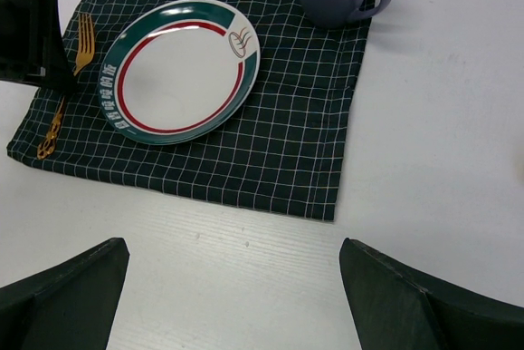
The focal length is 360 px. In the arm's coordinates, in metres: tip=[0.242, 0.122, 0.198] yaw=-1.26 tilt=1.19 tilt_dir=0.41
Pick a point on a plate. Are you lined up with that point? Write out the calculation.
Plate: pixel (178, 72)
Going straight down, the gripper lands at: (284, 283)
Gap right in the image ≈ -0.114 m
Gap up in the image ≈ 0.250 m
Image right, in the arm's axes = (cos(yaw), sin(yaw)) = (cos(-1.26), sin(-1.26)) = (0.306, -0.952)
Image up, in the arm's axes = (-sin(yaw), cos(yaw)) = (0.952, 0.306)
Move = gap right × image right + gap up × image up = -0.114 × (0.306, -0.952) + 0.250 × (0.952, 0.306) = (0.203, 0.185) m
New position = tip + move = (0.242, 0.122) + (0.203, 0.185) = (0.445, 0.307) m
Length of the move = √(0.203² + 0.185²) = 0.275 m
Lined up (within 0.02 m)? 0.275 ≥ 0.02, so no
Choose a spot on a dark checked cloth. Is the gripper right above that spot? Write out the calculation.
Dark checked cloth: pixel (273, 160)
Going straight down, the gripper lands at: (284, 283)
Gap right in the image ≈ -0.005 m
Gap up in the image ≈ 0.125 m
Image right, in the arm's axes = (cos(yaw), sin(yaw)) = (cos(-1.26), sin(-1.26)) = (0.306, -0.952)
Image up, in the arm's axes = (-sin(yaw), cos(yaw)) = (0.952, 0.306)
Move = gap right × image right + gap up × image up = -0.005 × (0.306, -0.952) + 0.125 × (0.952, 0.306) = (0.117, 0.043) m
New position = tip + move = (0.242, 0.122) + (0.117, 0.043) = (0.359, 0.165) m
Length of the move = √(0.117² + 0.043²) = 0.125 m
Lined up (within 0.02 m)? 0.125 ≥ 0.02, so no
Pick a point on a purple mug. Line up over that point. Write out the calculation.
Purple mug: pixel (331, 2)
Going straight down, the gripper lands at: (284, 283)
Gap right in the image ≈ 0.066 m
Gap up in the image ≈ 0.275 m
Image right, in the arm's axes = (cos(yaw), sin(yaw)) = (cos(-1.26), sin(-1.26)) = (0.306, -0.952)
Image up, in the arm's axes = (-sin(yaw), cos(yaw)) = (0.952, 0.306)
Move = gap right × image right + gap up × image up = 0.066 × (0.306, -0.952) + 0.275 × (0.952, 0.306) = (0.282, 0.021) m
New position = tip + move = (0.242, 0.122) + (0.282, 0.021) = (0.524, 0.143) m
Length of the move = √(0.282² + 0.021²) = 0.283 m
Lined up already (within 0.02 m)? 0.283 ≥ 0.02, so no
